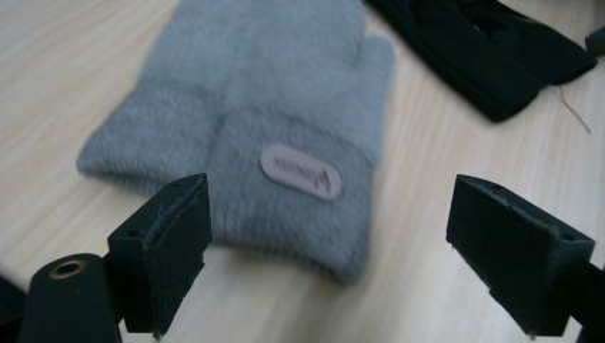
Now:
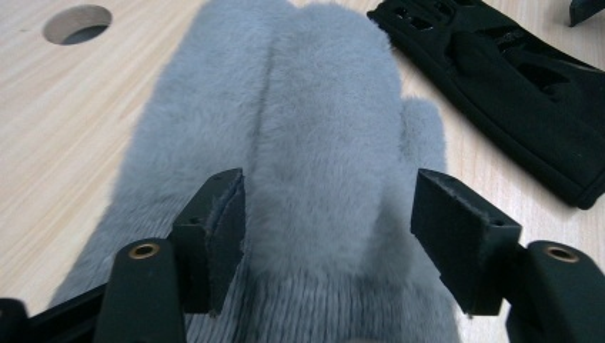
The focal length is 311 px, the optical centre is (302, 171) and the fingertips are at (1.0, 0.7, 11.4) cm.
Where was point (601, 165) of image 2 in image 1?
[517, 87]
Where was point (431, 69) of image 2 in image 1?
[396, 19]
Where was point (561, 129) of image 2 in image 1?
[492, 61]
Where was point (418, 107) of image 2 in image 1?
[374, 40]
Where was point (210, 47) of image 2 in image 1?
out of view
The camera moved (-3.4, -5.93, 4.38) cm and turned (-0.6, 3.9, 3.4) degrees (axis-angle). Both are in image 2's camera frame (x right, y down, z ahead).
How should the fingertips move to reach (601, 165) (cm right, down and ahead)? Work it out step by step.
Same point in image 1: (517, 87)
Lens distortion: small
With the camera's turn undone = (517, 87) rotated by (0.6, -3.9, -3.4) degrees = (483, 76)
Shift in x = 483 - 601 = -118 px
Pixels from centre = 483 - 302 = 181 px
Depth = (focal length × move right - pixels from centre × move ahead) / shift = (311 × (-3.4) - 181 × 4.38) / (-118) = (-1057.4 - 792.78) / (-118) = -1850.18 / (-118) = 15.7 cm
Right of the camera = (x - centre x) × depth / focal length = (601 - 302) × 15.7 / 311 = 15.1 cm
Down from the camera = (y - centre y) × depth / focal length = (165 - 171) × 15.7 / 311 = -0.3 cm
Offset = (right, down, depth) - fingertips = (15.1, -0.3, 15.7) - (1.0, 0.7, 11.4) = (14.1, -1.0, 4.3) cm
Would closing now pinch that exact spot? no
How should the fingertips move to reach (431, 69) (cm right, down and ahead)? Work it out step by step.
Same point in image 1: (396, 19)
Lens distortion: small
With the camera's turn undone = (396, 19) rotated by (0.6, -3.9, -3.4) degrees = (365, 13)
Shift in x = 365 - 431 = -66 px
Pixels from centre = 365 - 302 = 63 px
Depth = (focal length × move right - pixels from centre × move ahead) / shift = (311 × (-3.4) - 63 × 4.38) / (-66) = (-1057.4 - 275.94) / (-66) = -1333.34 / (-66) = 20.2 cm
Right of the camera = (x - centre x) × depth / focal length = (431 - 302) × 20.2 / 311 = 8.4 cm
Down from the camera = (y - centre y) × depth / focal length = (69 - 171) × 20.2 / 311 = -6.6 cm
Offset = (right, down, depth) - fingertips = (8.4, -6.6, 20.2) - (1.0, 0.7, 11.4) = (7.4, -7.3, 8.8) cm
Would closing now pinch that exact spot? no
